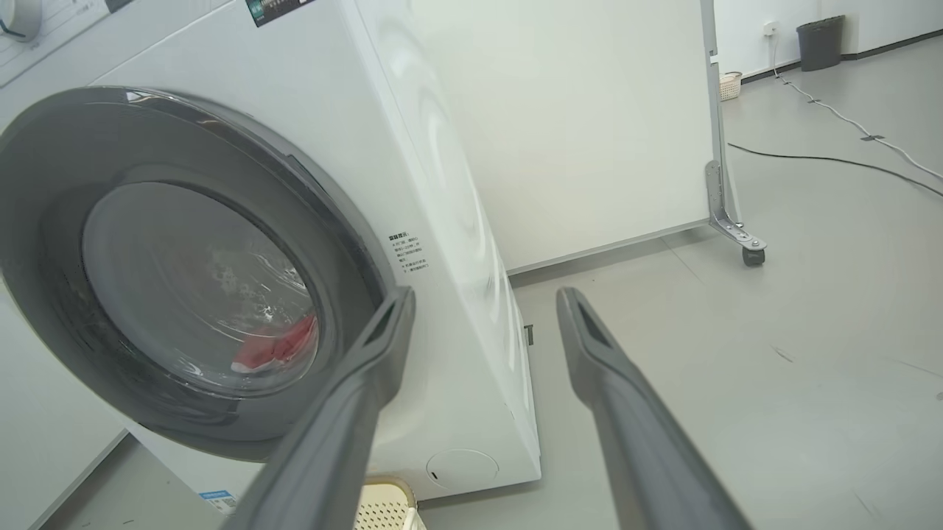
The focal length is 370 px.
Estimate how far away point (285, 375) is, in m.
0.46
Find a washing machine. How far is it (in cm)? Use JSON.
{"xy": [237, 188], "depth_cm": 31.8}
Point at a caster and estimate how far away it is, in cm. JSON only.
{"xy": [754, 256], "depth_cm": 77.2}
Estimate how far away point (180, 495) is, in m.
0.76
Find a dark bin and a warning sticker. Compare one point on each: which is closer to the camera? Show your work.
Dark bin: at (820, 34), depth: about 180.7 cm
Warning sticker: at (407, 247), depth: about 35.9 cm
Compare the depths: 35.9 < 180.7
Answer: warning sticker
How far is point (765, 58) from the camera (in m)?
2.17
